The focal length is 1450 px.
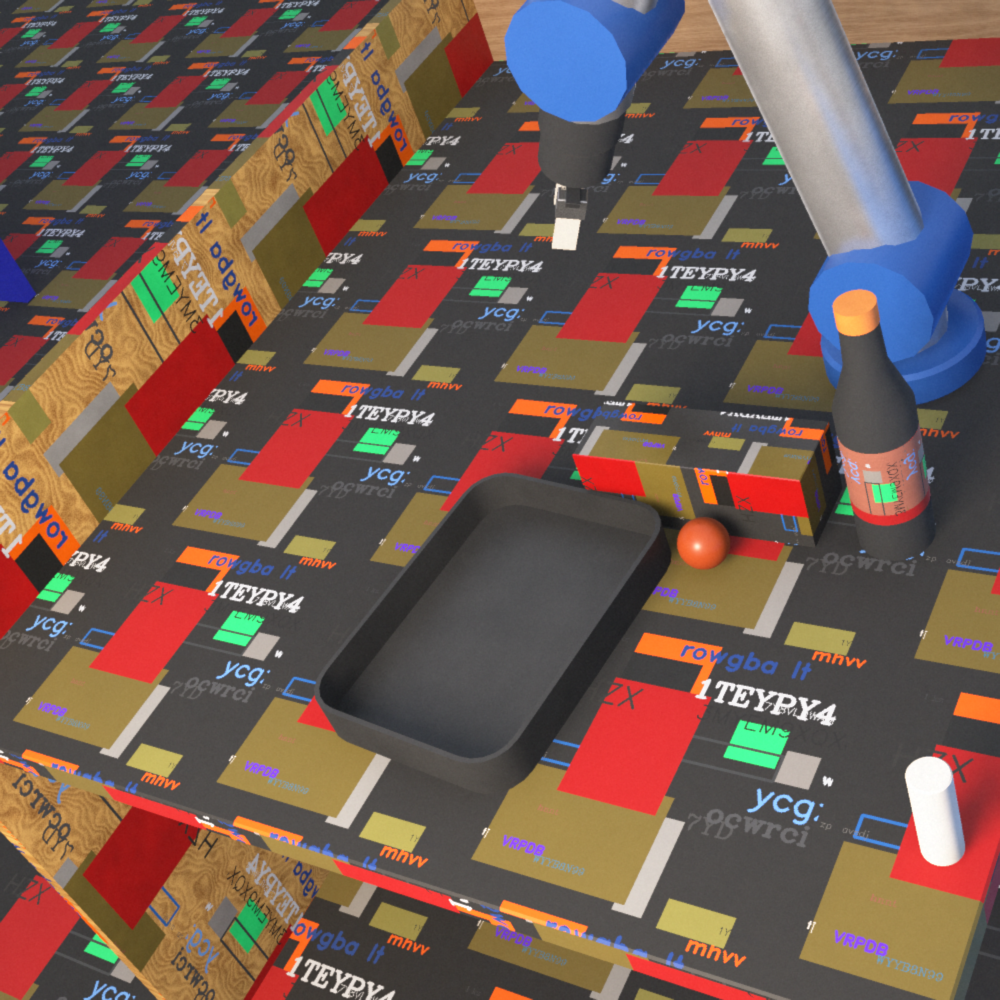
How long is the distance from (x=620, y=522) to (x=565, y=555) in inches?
2.17

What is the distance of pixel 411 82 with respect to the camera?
6.081ft

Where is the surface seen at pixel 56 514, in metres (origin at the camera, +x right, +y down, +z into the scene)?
(-0.443, 0.014, 1.452)

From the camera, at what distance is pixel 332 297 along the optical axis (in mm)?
1683

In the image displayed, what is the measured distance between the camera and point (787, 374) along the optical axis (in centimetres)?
133.6

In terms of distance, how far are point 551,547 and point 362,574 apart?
18.0cm

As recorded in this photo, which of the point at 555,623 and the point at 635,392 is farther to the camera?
the point at 635,392

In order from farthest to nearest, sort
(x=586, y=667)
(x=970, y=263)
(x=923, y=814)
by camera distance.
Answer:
(x=970, y=263) → (x=586, y=667) → (x=923, y=814)

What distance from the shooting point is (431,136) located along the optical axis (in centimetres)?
189.8

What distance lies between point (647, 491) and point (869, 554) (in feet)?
0.62

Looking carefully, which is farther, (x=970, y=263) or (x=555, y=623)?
(x=970, y=263)

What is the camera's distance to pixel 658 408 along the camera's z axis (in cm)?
123.7

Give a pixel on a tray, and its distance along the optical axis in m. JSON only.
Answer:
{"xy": [495, 630], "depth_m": 1.211}

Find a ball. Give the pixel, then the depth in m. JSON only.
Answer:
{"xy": [703, 543], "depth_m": 1.162}

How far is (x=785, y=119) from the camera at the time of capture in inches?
44.57

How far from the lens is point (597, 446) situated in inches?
48.25

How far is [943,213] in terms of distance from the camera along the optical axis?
1216mm

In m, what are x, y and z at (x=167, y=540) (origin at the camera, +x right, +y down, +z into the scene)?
(-0.331, 0.040, 1.445)

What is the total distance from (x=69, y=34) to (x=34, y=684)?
3771 millimetres
